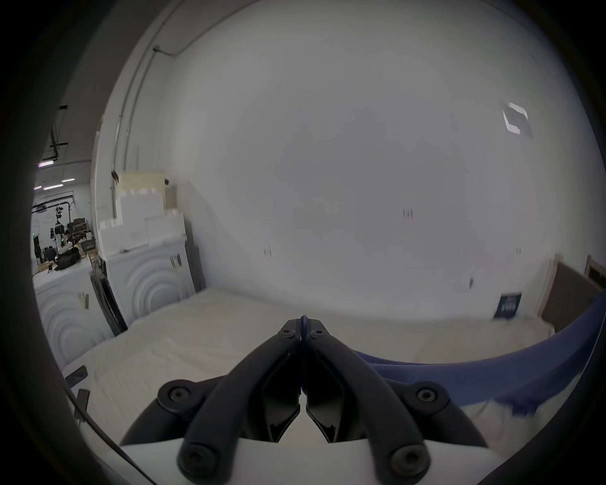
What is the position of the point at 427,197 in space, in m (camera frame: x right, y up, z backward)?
(0.468, 0.172, -0.557)

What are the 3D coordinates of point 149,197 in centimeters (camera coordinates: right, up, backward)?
(-91.9, 27.3, -78.1)

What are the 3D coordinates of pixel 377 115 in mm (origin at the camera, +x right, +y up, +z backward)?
(291, 507, -555)

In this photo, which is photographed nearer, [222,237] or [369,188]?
[369,188]

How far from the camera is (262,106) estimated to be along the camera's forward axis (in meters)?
0.730

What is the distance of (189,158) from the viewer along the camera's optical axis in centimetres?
102.6

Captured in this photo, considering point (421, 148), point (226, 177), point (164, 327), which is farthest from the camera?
point (226, 177)

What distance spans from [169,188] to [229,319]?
1.250m

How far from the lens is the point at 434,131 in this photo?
479mm

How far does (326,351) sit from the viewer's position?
7.2 cm

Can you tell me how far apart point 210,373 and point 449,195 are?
1.033m

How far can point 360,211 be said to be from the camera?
2.220 feet

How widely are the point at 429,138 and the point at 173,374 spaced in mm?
1229

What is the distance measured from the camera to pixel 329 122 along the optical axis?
637 mm

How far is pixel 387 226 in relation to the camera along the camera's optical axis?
0.646 meters

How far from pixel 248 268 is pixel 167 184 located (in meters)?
0.984

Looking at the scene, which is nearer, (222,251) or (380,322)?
(380,322)

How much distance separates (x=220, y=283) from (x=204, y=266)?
186 millimetres

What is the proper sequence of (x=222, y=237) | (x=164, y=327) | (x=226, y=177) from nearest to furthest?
(x=164, y=327) < (x=226, y=177) < (x=222, y=237)

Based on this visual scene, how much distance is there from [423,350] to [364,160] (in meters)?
0.736

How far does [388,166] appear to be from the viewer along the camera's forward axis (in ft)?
1.947

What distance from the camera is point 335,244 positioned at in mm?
747

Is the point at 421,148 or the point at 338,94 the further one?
the point at 338,94
